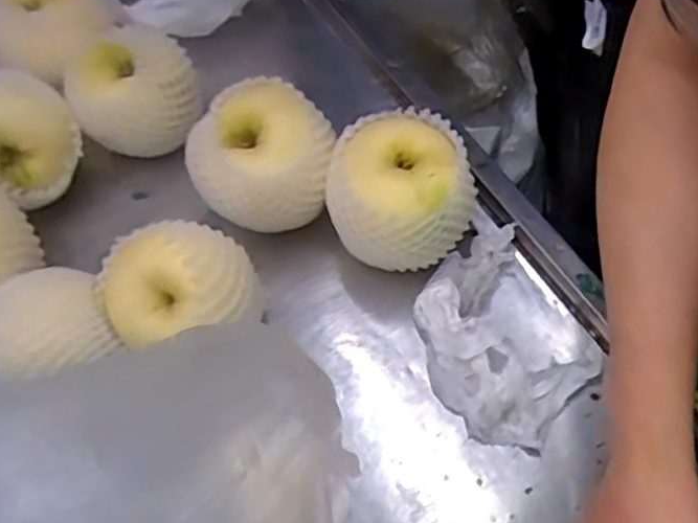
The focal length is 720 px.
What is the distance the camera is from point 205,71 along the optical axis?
625mm

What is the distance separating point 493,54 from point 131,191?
54.7cm

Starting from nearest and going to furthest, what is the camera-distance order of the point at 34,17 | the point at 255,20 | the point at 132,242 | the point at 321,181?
the point at 132,242, the point at 321,181, the point at 34,17, the point at 255,20

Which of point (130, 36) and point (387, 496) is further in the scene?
point (130, 36)

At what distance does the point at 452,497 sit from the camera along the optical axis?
44.6 cm

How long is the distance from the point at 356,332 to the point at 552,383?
0.140 m

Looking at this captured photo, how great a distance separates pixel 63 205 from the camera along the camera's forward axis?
56.0cm

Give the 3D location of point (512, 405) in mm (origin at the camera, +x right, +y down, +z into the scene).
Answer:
(109, 96, 465)

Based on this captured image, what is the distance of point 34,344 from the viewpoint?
1.433 feet

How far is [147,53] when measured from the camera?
0.544 metres

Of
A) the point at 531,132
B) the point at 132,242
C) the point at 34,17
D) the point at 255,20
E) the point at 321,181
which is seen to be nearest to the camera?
the point at 132,242

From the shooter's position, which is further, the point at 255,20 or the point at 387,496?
the point at 255,20

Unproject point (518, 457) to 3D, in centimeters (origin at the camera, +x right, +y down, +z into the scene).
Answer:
(11.2, 12.9, 45.5)

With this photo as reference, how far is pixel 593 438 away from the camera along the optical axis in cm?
45.6

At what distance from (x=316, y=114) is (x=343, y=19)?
19.8 centimetres

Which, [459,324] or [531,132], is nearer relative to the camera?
[459,324]

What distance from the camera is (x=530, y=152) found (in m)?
1.015

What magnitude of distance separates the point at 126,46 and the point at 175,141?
7.3 cm

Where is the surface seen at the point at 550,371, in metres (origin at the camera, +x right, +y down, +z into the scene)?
(0.139, 0.076, 0.478)

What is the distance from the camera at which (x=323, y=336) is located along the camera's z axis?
1.658 ft

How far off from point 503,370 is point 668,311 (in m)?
0.153

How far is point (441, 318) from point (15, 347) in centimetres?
25.8

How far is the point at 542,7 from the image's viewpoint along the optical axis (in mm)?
1023
